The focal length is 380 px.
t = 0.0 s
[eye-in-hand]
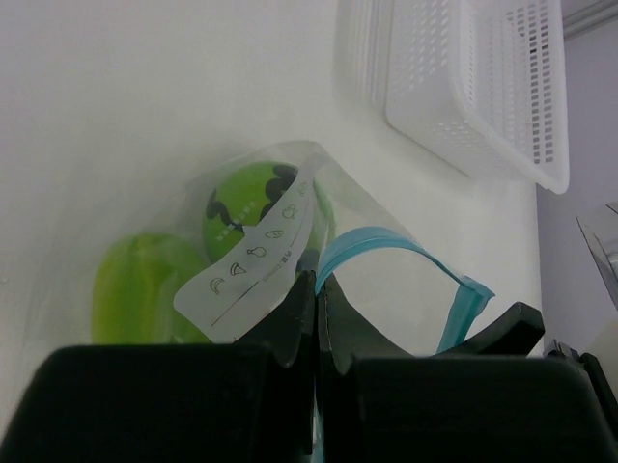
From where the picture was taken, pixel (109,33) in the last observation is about 23.0 cm away.
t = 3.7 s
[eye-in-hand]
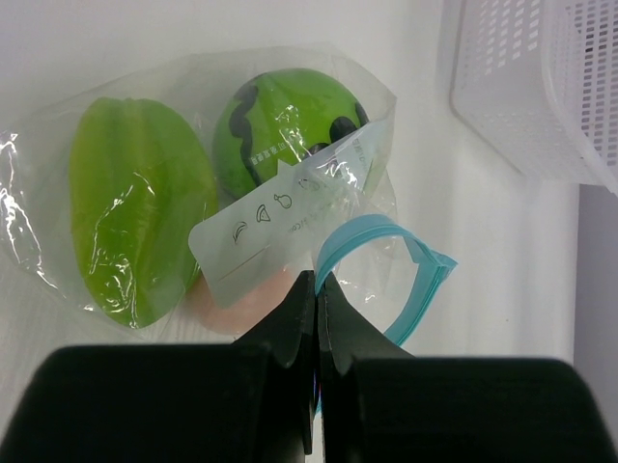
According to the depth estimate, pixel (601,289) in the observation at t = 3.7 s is 60.7 cm from the camera.
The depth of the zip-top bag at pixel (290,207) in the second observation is 15.7 cm.
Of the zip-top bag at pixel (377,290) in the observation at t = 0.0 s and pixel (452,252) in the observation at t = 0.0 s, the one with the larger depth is pixel (452,252) in the observation at t = 0.0 s.
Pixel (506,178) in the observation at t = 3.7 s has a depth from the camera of 45.7 cm.
